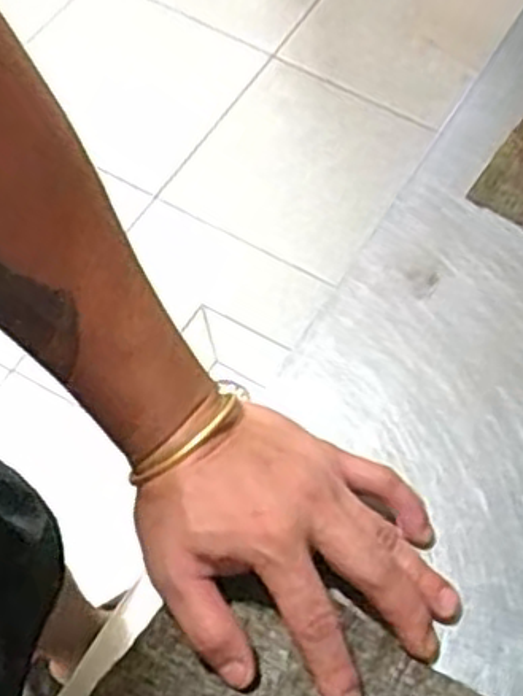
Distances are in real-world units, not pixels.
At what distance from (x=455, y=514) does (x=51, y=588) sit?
1.476ft

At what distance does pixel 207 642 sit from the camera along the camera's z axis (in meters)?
0.420

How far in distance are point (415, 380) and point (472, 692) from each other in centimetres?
17.5

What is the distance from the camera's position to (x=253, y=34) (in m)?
1.873

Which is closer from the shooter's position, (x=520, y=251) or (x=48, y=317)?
(x=48, y=317)

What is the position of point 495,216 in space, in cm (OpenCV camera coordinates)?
(14.6, -8.0, 57.9)

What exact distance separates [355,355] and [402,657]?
0.174m

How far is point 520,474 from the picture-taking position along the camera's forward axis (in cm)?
48.9

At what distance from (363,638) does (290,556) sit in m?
0.066

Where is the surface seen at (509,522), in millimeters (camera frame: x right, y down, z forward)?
(131, 92, 475)

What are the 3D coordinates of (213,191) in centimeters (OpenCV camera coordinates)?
(-7.9, -26.6, 165.4)

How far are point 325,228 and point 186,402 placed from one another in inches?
47.44

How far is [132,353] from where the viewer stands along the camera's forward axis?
1.375ft

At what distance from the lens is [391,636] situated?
443 millimetres

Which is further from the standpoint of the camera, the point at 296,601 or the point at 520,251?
the point at 520,251

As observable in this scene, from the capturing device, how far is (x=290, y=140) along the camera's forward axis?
1.709m

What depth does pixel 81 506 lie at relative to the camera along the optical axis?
1469 millimetres

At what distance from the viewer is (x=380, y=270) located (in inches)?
21.95

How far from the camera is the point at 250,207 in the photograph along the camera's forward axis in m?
1.641

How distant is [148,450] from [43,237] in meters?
0.113
